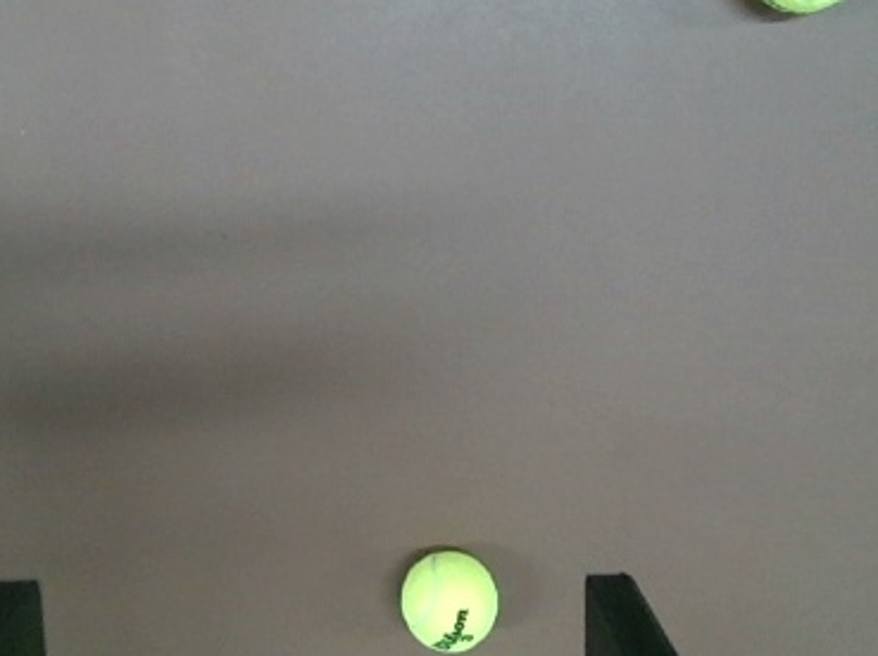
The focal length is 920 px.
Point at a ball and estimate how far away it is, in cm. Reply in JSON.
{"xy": [448, 600], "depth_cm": 63.9}
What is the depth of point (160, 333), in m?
0.654
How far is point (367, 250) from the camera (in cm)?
63.8
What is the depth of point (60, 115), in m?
0.625
